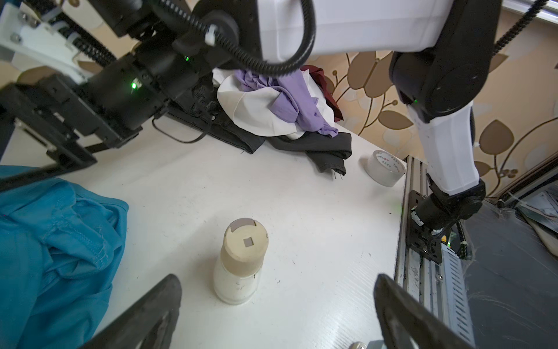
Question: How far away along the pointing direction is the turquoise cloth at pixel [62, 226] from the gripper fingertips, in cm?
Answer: Something like 11.5 centimeters.

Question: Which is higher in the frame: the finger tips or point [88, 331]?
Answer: The finger tips are higher in the frame.

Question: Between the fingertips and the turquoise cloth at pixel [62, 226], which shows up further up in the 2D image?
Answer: The turquoise cloth at pixel [62, 226] is further up in the 2D image.

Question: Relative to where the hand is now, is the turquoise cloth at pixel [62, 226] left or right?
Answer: My answer: left.

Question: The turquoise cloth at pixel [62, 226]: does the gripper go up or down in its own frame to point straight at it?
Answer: Shift down.

